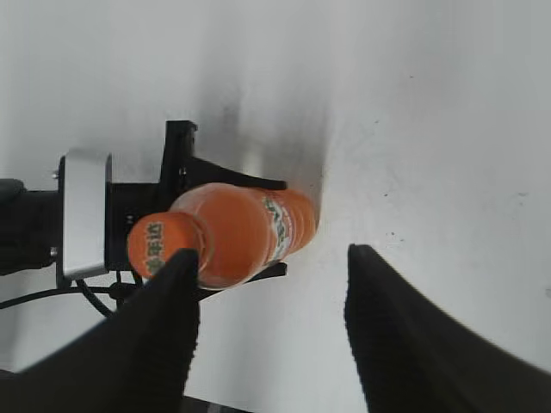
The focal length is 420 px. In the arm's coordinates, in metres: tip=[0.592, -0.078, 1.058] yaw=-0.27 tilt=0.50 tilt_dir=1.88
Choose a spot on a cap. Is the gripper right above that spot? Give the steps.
Cap: pixel (159, 244)
Spot straight below the gripper: (354, 212)
Gap right in the image ≈ -0.061 m
Gap up in the image ≈ 0.003 m
Image right, in the arm's axes = (cos(yaw), sin(yaw)) = (cos(-0.27), sin(-0.27)) = (0.964, -0.267)
Image up, in the arm's axes = (-sin(yaw), cos(yaw)) = (0.267, 0.964)
Move = gap right × image right + gap up × image up = -0.061 × (0.964, -0.267) + 0.003 × (0.267, 0.964) = (-0.058, 0.019) m
Goal = tip + move = (0.592, -0.078) + (-0.058, 0.019) = (0.534, -0.059) m
Length of the move = √((-0.058)² + 0.019²) = 0.061 m
Lined up (within 0.02 m)? 0.061 ≥ 0.02, so no
